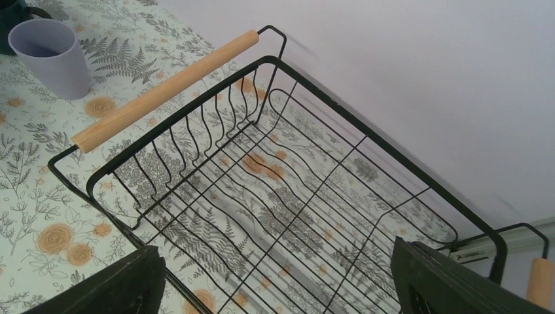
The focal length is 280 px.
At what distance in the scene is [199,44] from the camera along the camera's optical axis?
0.601m

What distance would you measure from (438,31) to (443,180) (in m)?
0.260

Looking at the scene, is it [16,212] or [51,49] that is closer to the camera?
[16,212]

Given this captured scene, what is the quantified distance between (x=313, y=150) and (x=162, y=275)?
0.471 m

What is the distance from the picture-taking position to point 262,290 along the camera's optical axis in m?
0.413

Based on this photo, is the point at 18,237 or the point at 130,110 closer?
the point at 130,110

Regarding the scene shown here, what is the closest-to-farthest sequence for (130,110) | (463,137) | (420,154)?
(130,110) < (463,137) < (420,154)

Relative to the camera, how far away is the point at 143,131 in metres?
0.478

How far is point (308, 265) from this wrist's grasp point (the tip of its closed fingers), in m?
0.379

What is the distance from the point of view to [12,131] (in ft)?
1.391

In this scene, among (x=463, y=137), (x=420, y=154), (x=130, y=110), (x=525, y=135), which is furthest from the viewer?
(x=420, y=154)

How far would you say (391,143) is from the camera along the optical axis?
50.1 cm

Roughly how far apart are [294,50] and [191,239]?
0.356 meters

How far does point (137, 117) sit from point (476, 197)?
52.3cm

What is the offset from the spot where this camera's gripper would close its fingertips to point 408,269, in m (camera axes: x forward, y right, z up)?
(-0.007, 0.039, -0.001)

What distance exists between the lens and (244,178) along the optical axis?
1.600ft

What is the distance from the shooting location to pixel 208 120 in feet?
1.711

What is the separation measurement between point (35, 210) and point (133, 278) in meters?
0.428

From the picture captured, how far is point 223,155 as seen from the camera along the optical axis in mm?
498

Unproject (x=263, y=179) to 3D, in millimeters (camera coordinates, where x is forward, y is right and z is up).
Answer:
(496, -27, -35)

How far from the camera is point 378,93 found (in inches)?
17.69

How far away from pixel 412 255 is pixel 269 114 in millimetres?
499

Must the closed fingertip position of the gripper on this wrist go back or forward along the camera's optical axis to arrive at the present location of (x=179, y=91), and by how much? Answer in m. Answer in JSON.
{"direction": "forward", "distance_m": 0.212}

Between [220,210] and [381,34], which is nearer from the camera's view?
[381,34]

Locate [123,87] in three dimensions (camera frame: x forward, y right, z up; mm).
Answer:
(507, -282, 130)

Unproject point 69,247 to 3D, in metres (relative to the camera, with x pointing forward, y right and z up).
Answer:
(0.375, -0.283, -0.119)

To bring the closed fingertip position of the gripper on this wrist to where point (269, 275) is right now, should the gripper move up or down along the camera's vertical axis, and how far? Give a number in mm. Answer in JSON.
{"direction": "down", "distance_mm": 141}
